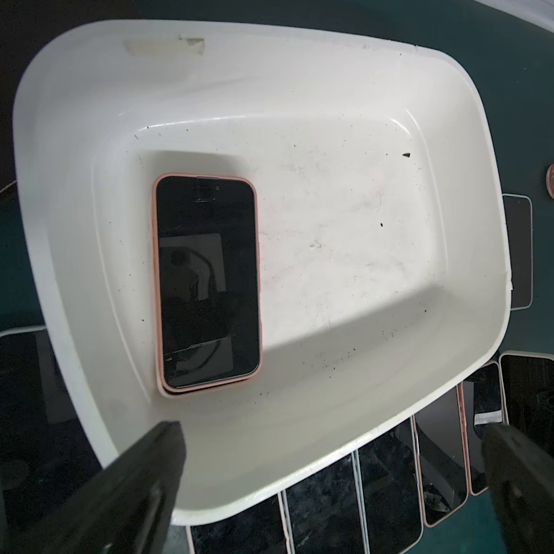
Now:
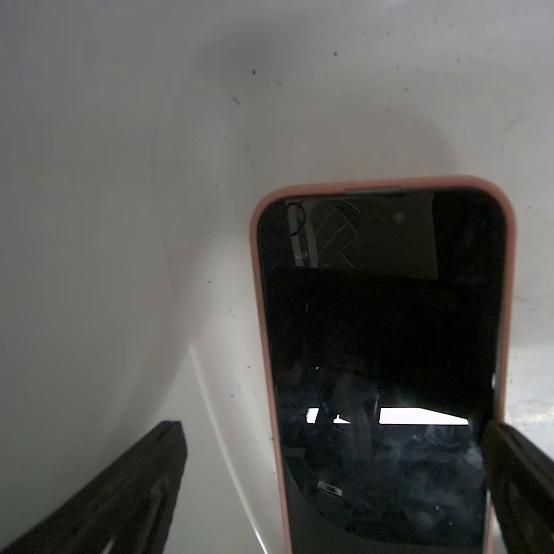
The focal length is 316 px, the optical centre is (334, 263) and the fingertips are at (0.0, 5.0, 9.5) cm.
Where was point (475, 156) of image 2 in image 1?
[244, 174]
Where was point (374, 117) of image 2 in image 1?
[205, 155]
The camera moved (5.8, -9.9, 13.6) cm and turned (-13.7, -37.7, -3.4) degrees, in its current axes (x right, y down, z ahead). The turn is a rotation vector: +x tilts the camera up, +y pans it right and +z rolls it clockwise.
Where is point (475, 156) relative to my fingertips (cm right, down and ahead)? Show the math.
In image 1: (244, 174)
Lens distortion: small, but non-square pixels can throw off triangulation
Depth by eye ≈ 9.7 cm
Right of the camera ≈ 4.4 cm
Down from the camera ≈ -3.1 cm
From the fingertips = (right, down, depth) - fingertips = (4.4, -3.1, 9.7) - (0.0, 5.0, 9.5) = (4.4, -8.1, 0.2) cm
Between the fingers? no
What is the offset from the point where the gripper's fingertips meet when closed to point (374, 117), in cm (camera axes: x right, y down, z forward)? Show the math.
In image 1: (205, 155)
Lens distortion: small
With the camera's turn undone = (205, 155) rotated by (13.7, 37.7, 3.4) degrees = (430, 63)
Parallax in x = 430 - 374 = 56 px
Pixels from centre = 430 - 334 = 96 px
Depth = (focal length · move right - pixels from centre · move ahead) / parallax = (316 · 5.8 - 96 · 13.6) / 56 = (1832.8 - 1305.6) / 56 = 527.2 / 56 = 9.4 cm
Right of the camera ≈ 1.2 cm
Down from the camera ≈ -4.0 cm
From the fingertips = (right, down, depth) - fingertips = (1.2, -4.0, 9.4) - (0.0, 5.0, 9.5) = (1.2, -9.0, -0.1) cm
Between the fingers? no
